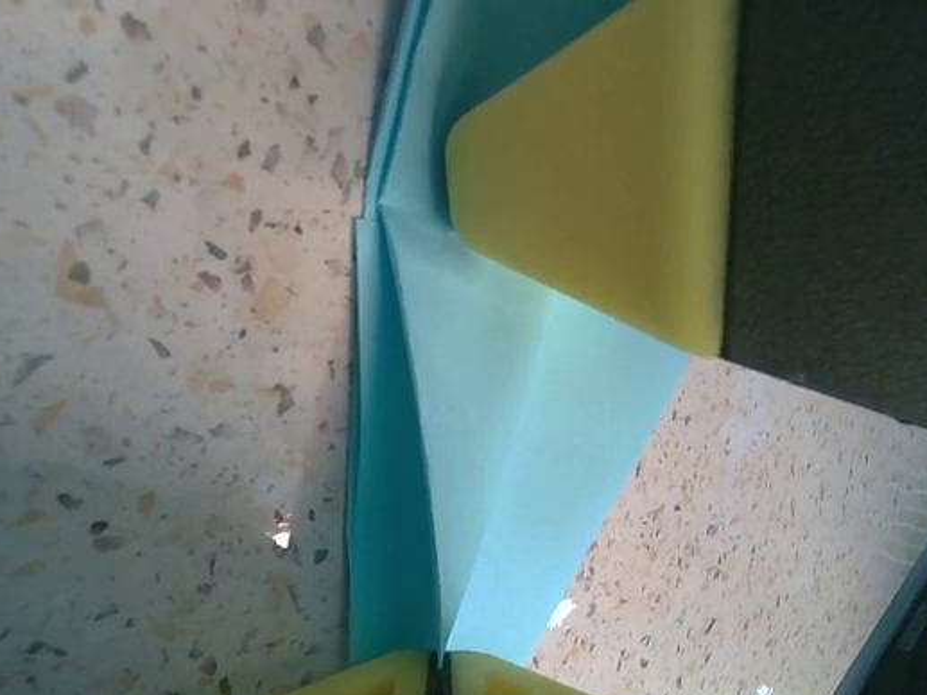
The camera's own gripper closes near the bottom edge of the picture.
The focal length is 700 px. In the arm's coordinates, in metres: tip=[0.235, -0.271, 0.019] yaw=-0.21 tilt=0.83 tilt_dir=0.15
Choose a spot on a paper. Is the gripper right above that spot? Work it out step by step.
Paper: at (520, 412)
Spot straight below the gripper: (387, 655)
Gap right in the picture ≈ 0.028 m
Gap up in the picture ≈ 0.032 m
Picture right, in the arm's axes = (cos(yaw), sin(yaw)) = (cos(-0.21), sin(-0.21)) = (0.978, -0.208)
Picture up, in the arm's axes = (-sin(yaw), cos(yaw)) = (0.208, 0.978)
Move = gap right × picture right + gap up × picture up = 0.028 × (0.978, -0.208) + 0.032 × (0.208, 0.978) = (0.034, 0.025) m
New position = tip + move = (0.235, -0.271) + (0.034, 0.025) = (0.269, -0.246) m
Distance to move = √(0.034² + 0.025²) = 0.042 m
Lined up (within 0.02 m)? 0.042 ≥ 0.02, so no
